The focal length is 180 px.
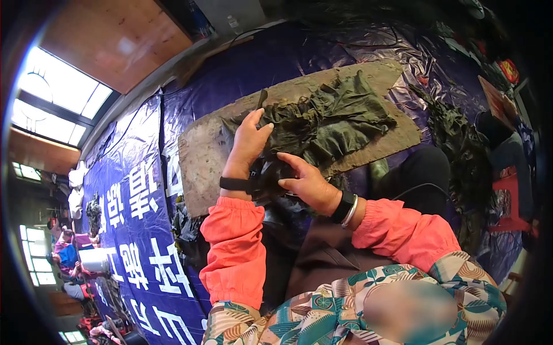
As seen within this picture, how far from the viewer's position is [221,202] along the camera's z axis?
0.996 ft

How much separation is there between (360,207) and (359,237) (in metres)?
0.063

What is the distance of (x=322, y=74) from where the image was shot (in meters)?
0.448

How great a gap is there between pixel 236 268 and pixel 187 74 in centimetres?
148.2

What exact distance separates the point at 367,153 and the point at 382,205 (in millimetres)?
159

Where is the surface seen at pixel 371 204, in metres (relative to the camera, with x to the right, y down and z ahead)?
(0.171, 0.057, 0.287)

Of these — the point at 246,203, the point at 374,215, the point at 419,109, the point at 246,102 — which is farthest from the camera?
the point at 419,109

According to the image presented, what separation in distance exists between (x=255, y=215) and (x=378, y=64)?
574mm

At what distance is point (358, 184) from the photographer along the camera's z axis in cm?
75.0

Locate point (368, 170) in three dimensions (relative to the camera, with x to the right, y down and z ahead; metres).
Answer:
(0.415, -0.010, 0.737)

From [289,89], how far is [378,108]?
25.0 cm

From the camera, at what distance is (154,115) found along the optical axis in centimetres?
114.1

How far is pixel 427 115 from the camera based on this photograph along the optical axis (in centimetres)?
69.5

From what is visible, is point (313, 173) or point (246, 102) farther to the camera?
point (246, 102)

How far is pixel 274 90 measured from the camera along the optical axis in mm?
469

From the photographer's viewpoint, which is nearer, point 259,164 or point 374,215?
point 374,215

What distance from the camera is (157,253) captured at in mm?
942

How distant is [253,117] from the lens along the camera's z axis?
14.19 inches

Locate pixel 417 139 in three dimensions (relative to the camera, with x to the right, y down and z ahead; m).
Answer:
(0.381, -0.092, 0.365)

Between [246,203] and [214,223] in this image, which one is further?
[246,203]

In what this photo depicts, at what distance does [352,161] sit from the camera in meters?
0.393

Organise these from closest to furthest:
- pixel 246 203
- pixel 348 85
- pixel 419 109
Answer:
pixel 246 203 → pixel 348 85 → pixel 419 109

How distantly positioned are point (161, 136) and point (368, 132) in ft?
4.242
